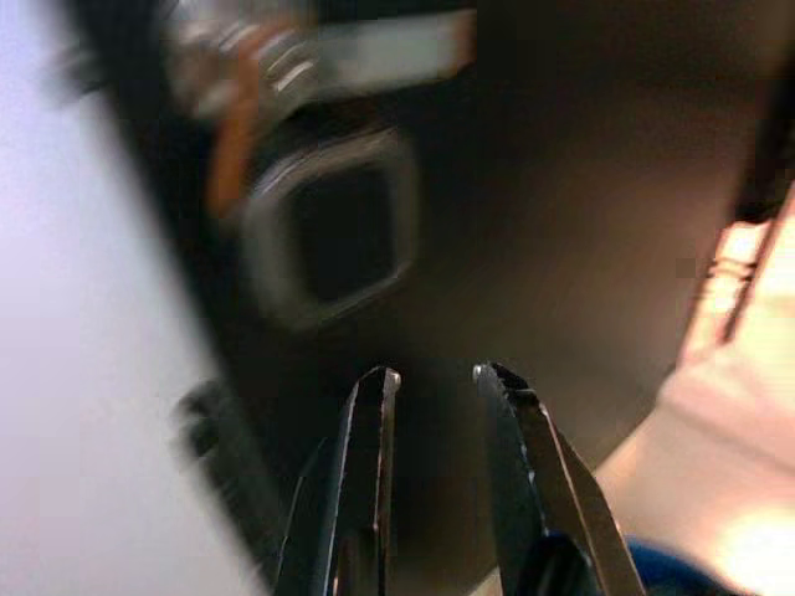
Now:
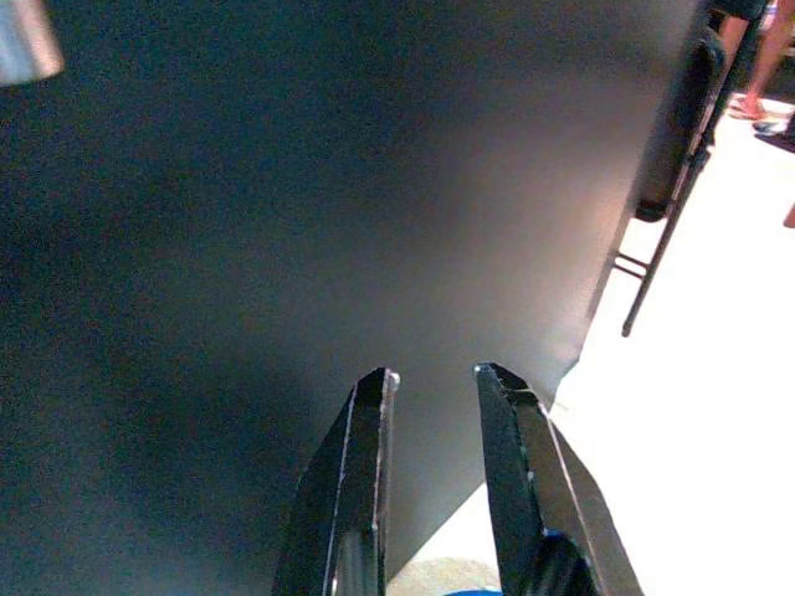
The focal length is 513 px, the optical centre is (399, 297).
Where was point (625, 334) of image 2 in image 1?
[726, 338]
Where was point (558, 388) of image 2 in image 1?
[658, 389]
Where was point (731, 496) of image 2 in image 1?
out of view
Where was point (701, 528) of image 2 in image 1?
out of view
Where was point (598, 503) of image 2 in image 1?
on the gripper
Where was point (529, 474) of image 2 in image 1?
on the gripper
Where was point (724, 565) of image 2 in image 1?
out of view
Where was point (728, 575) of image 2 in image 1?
out of view
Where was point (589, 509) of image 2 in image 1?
on the gripper
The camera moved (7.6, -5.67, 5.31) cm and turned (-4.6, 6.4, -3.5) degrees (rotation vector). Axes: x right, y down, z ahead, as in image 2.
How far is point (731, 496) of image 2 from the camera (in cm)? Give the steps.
In image 1: out of view, so can't triangulate
Depth by eye ≈ 94.1 cm
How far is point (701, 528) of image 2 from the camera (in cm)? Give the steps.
In image 1: out of view, so can't triangulate
Depth by eye ≈ 89.6 cm
